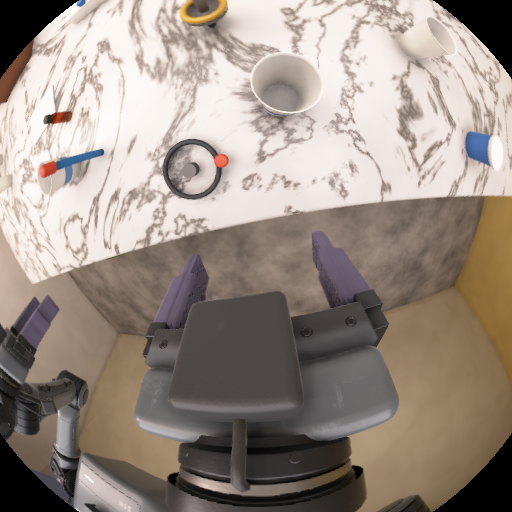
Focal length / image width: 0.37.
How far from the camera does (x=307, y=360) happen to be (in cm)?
5.6

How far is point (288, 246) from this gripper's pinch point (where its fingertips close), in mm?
1147

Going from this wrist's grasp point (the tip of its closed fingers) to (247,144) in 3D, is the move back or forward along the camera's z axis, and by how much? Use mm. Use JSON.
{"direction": "forward", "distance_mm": 110}

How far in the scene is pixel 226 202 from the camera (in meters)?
0.328

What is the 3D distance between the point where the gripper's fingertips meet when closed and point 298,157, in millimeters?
214

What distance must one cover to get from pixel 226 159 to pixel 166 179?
0.119m

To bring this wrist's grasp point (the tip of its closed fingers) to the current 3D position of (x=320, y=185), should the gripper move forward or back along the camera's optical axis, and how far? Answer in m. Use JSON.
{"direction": "forward", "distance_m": 0.144}

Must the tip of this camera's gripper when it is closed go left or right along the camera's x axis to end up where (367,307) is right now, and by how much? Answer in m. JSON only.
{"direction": "right", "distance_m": 0.051}

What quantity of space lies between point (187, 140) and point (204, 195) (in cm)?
10.1

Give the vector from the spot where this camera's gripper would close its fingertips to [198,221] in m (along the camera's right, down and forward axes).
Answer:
(-0.113, -0.068, 0.192)

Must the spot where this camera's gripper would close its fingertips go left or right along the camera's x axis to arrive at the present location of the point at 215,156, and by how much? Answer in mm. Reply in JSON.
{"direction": "left", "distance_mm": 65}

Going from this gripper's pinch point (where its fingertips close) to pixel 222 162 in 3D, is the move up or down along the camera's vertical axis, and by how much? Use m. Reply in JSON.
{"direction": "up", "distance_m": 0.141}

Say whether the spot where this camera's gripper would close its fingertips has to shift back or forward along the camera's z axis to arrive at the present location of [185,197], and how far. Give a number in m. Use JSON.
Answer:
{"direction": "forward", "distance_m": 0.148}

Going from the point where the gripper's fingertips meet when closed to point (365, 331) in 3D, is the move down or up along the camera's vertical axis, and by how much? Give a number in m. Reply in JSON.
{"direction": "down", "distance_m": 0.027}

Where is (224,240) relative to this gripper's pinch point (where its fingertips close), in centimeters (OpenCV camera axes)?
(-21.6, -10.7, 111.2)

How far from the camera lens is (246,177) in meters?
0.301

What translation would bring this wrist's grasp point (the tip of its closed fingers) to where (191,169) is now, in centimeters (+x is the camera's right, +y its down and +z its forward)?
(-10.7, -14.3, 11.5)

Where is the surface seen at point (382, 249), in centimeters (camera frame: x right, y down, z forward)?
(100.8, -5.2, 126.0)

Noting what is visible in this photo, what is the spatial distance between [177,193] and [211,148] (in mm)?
101

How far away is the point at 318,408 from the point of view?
39 mm
